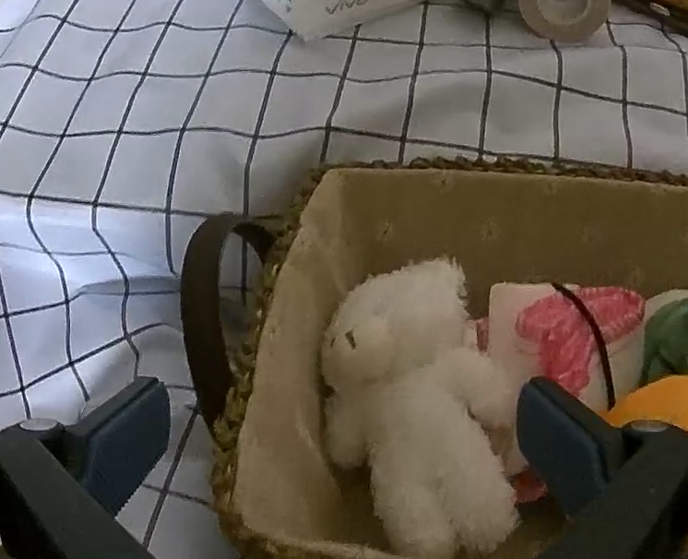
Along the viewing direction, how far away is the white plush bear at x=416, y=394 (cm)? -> roughly 24.0 cm
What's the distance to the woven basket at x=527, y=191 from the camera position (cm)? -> roughly 28.5 cm
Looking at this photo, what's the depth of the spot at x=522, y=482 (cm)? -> roughly 24.5 cm
